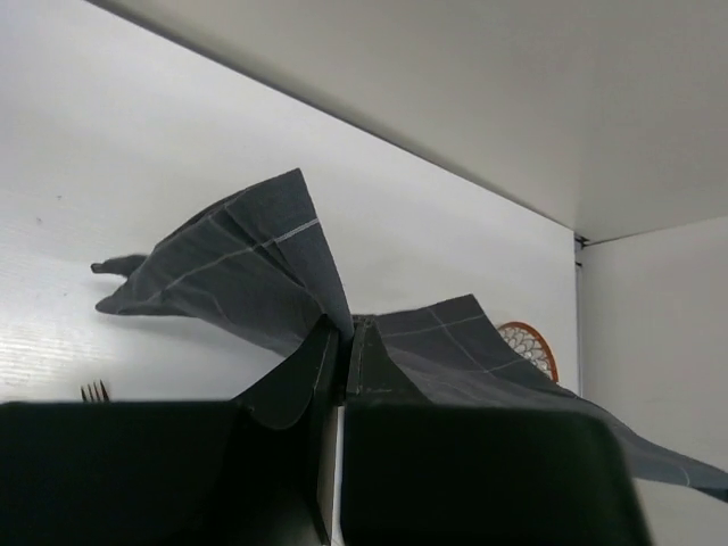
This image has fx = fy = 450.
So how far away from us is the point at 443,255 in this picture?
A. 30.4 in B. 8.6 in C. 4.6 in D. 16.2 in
A
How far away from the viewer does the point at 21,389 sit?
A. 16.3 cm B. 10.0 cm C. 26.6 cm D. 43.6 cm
D
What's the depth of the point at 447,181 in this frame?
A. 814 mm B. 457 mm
A
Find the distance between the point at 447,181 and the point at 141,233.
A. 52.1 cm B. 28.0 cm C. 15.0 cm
A
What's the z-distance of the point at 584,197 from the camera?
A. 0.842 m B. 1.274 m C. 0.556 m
A
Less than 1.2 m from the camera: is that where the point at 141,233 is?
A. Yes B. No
A
